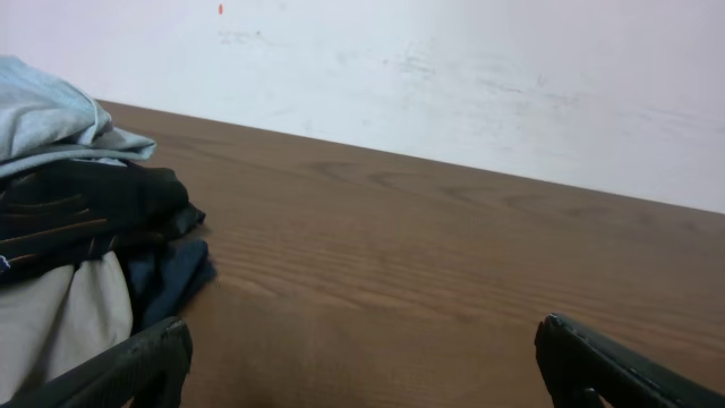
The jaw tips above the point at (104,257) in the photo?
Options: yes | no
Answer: no
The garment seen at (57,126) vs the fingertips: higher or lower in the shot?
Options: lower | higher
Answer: higher
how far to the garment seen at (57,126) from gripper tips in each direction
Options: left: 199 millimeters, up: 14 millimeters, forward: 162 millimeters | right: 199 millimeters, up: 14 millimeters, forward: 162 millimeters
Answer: left: 199 millimeters, up: 14 millimeters, forward: 162 millimeters
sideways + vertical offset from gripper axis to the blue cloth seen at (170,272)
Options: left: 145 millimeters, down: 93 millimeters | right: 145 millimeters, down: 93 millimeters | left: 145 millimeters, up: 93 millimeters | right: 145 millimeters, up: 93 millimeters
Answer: left: 145 millimeters, down: 93 millimeters
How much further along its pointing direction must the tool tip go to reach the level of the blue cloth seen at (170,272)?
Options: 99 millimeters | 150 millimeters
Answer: 150 millimeters
